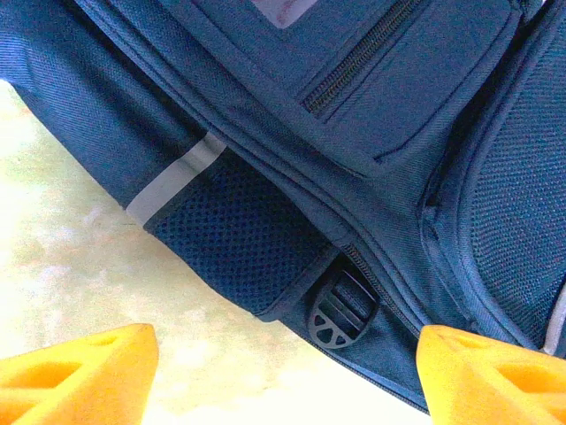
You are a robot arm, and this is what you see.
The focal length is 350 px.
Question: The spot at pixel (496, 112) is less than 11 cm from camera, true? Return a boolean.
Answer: False

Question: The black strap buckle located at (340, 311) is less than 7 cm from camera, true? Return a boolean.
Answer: False

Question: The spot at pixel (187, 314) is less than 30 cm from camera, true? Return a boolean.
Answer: True

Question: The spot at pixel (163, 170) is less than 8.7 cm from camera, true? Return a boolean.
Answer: False

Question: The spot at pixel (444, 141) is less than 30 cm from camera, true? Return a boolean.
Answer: True

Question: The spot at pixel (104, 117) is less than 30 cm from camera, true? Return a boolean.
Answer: True

